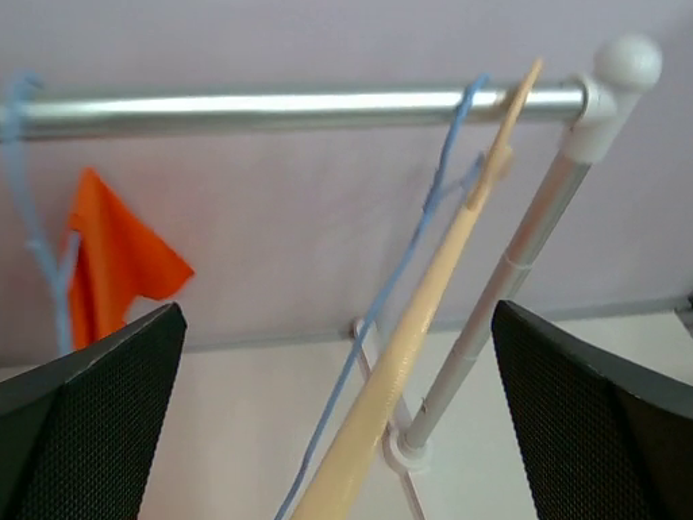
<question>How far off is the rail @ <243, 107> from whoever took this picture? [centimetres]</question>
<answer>I'd say 21.0 cm.</answer>
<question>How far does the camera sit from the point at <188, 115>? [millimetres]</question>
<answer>Approximately 204 mm.</answer>
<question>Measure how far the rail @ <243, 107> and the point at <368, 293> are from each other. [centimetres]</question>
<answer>Best guess: 51.2 cm.</answer>
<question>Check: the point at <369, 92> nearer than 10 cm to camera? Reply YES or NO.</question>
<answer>NO.</answer>
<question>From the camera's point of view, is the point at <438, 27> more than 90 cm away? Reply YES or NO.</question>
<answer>NO.</answer>
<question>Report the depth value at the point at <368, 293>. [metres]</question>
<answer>The point at <368, 293> sits about 0.706 m away.</answer>
